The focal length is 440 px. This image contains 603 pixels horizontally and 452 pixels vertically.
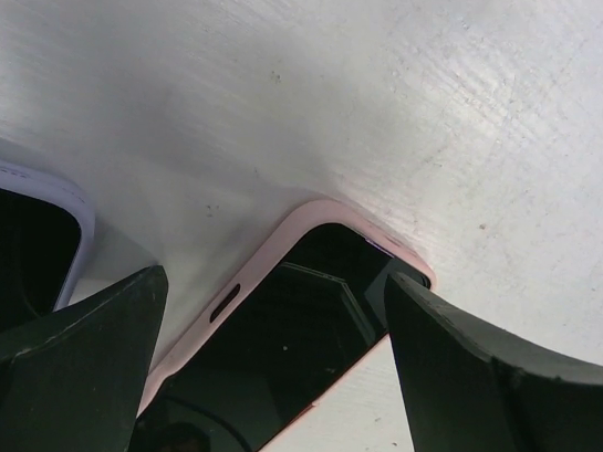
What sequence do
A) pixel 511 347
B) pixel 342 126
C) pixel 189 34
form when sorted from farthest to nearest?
pixel 342 126, pixel 189 34, pixel 511 347

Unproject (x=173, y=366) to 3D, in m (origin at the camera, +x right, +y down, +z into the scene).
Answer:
(-0.050, 0.055, 0.167)

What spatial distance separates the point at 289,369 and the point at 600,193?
15.7cm

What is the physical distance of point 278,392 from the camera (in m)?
0.192

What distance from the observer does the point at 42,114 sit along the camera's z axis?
0.364 feet

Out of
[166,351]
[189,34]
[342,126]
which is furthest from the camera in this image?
[166,351]

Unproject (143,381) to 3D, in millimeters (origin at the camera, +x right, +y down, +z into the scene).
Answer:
(-48, 47, 130)

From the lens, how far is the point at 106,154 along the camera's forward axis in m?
0.122

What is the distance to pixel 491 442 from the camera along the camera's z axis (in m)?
0.071

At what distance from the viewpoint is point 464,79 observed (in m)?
0.143

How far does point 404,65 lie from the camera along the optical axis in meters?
0.134

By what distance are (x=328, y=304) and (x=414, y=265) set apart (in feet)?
0.123

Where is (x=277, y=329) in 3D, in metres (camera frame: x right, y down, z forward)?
(-0.009, 0.040, 0.168)

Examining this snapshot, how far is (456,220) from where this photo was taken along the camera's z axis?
0.178 meters

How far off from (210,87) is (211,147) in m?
0.018

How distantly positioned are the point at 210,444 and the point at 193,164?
141 millimetres

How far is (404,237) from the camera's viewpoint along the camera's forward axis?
0.574 feet

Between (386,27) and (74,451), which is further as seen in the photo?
(386,27)

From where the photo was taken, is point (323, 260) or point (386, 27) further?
point (323, 260)

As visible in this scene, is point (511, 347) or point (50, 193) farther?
point (50, 193)

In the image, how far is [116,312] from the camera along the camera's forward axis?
109mm

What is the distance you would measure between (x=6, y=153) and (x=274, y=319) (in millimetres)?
102

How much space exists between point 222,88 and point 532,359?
9.9 cm
